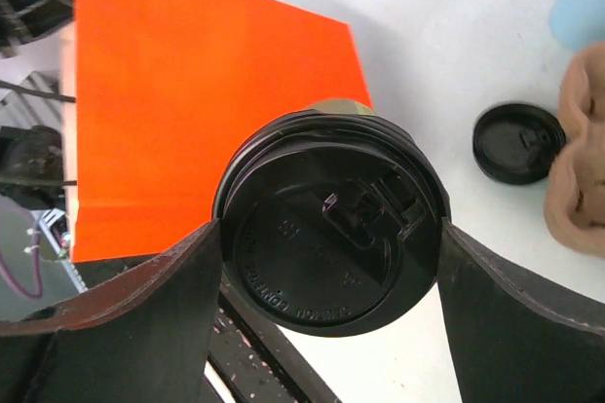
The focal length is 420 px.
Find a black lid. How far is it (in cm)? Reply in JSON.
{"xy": [308, 269], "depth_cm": 14.8}
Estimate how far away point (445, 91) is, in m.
0.524
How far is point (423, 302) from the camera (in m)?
0.440
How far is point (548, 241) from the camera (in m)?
0.432
